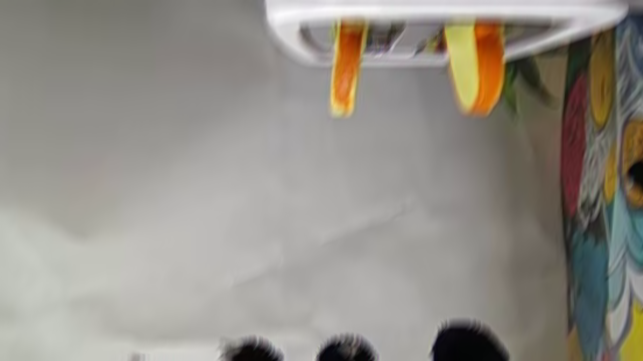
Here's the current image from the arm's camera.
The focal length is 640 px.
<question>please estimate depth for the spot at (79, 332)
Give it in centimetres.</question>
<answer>70.6</answer>
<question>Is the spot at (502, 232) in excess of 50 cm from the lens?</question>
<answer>yes</answer>
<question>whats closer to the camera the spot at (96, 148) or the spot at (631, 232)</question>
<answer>spot at (96, 148)</answer>
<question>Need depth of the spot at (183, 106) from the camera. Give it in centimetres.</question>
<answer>77.9</answer>
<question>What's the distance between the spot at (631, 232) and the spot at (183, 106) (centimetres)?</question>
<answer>96.7</answer>
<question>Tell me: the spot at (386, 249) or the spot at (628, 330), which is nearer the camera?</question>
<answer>spot at (386, 249)</answer>
